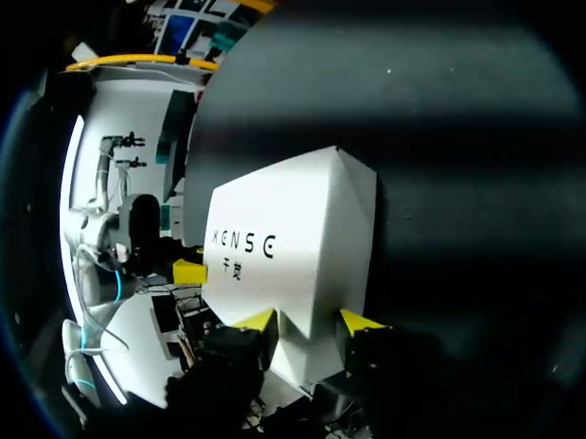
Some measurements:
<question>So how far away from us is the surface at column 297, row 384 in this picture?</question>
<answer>3.5 inches.</answer>
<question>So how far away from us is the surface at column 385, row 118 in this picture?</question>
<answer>4.5 inches.</answer>
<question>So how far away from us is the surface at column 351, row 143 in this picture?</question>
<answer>5.4 inches.</answer>
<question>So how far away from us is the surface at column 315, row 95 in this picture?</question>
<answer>6.6 inches.</answer>
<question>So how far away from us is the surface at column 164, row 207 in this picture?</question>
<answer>90.3 inches.</answer>
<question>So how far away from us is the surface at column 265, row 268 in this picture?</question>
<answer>4.9 inches.</answer>
